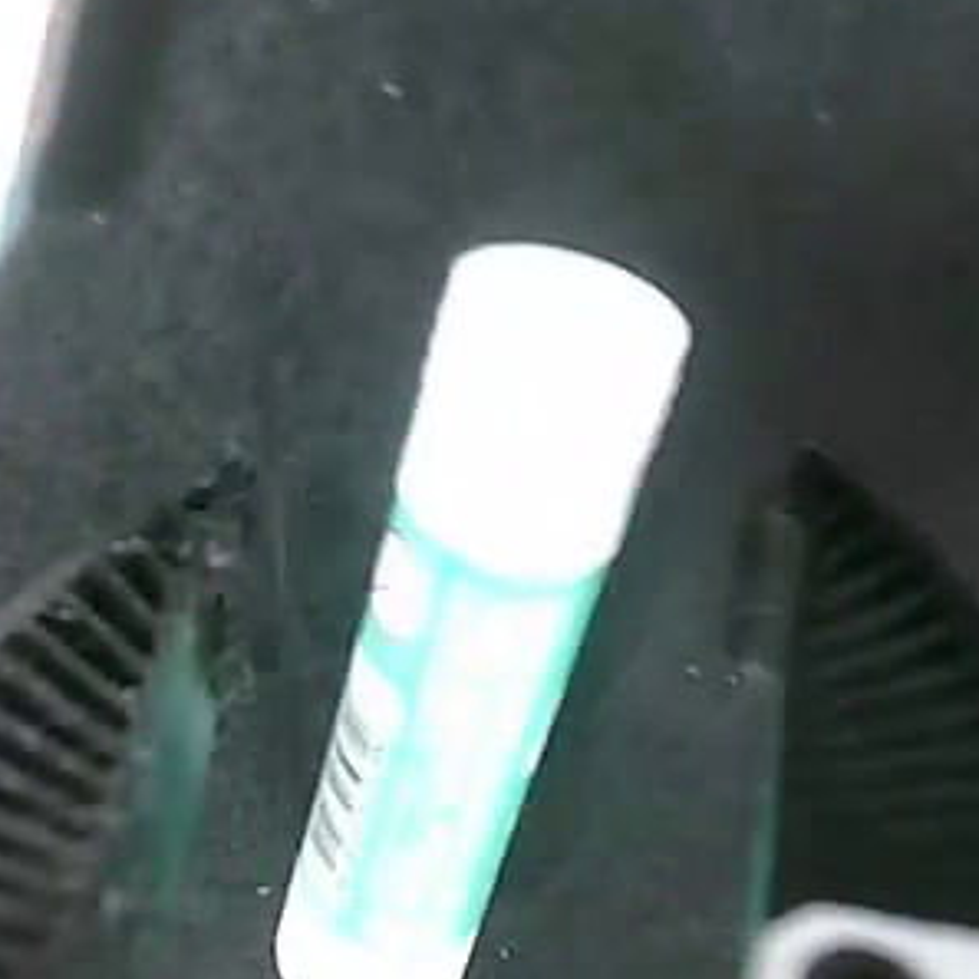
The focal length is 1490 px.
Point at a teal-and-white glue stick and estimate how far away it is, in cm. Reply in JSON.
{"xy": [558, 354], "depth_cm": 12.1}
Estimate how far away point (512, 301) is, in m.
0.122
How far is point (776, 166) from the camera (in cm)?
12.5
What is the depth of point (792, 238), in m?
0.128
